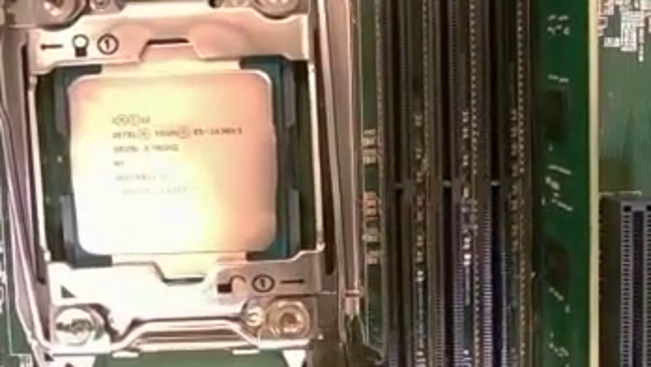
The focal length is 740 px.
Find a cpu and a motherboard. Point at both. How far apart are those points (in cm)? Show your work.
Cpu: at (176, 161), depth ≈ 15.3 cm
Motherboard: at (584, 42), depth ≈ 12.9 cm
Offset in the image plane ≈ 7.8 cm
Depth offset = 15.3 - 12.9 = 2.4 cm
Distance = √(offset in the image plane² + depth offset²) = √(7.8² + 2.4²) = 8.2 cm
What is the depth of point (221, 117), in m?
0.15
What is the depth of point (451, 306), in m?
0.16
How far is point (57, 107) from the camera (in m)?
0.15
